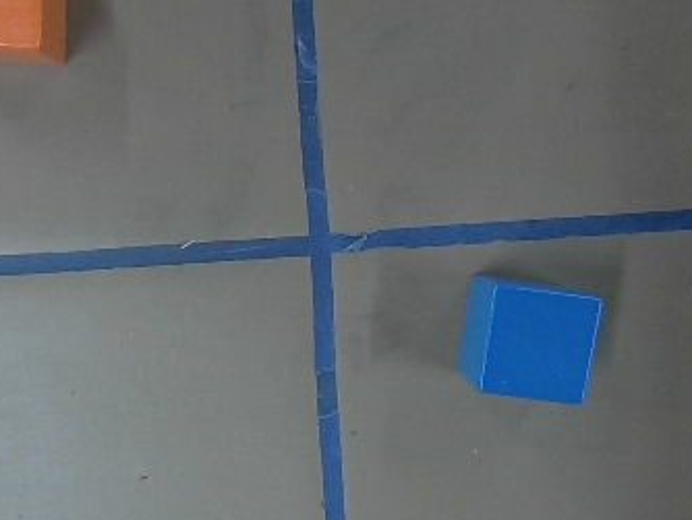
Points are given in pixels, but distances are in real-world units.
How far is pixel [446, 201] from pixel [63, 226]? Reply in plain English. Roughly 7.2 inches.
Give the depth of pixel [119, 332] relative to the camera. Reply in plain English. Roughly 18.1 inches.
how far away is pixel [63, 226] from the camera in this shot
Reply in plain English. I'd estimate 17.9 inches.
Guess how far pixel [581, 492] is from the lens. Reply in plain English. About 18.9 inches from the camera.
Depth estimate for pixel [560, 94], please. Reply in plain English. Depth: 18.4 inches.
